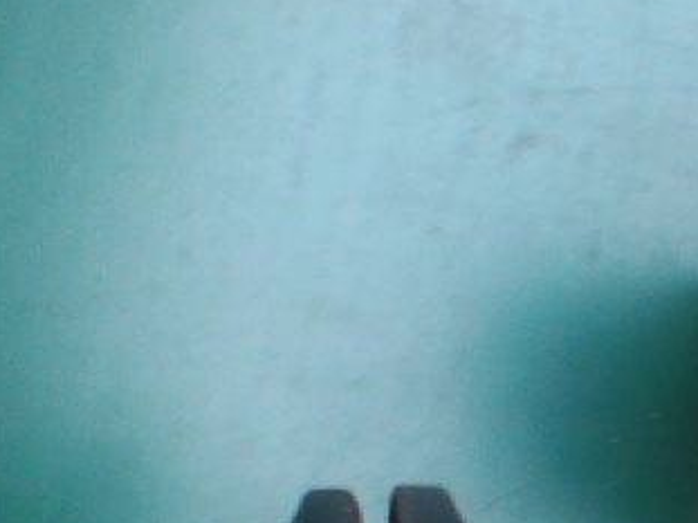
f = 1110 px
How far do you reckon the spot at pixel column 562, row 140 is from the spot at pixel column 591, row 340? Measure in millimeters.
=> 47 mm
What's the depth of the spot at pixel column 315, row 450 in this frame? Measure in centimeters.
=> 23.5 cm
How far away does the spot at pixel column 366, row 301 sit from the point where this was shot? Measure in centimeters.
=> 24.2 cm
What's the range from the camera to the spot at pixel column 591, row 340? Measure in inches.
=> 10.0 in
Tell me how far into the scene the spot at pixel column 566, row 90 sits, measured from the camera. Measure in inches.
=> 10.3 in
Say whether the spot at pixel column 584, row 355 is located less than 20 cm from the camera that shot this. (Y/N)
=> N
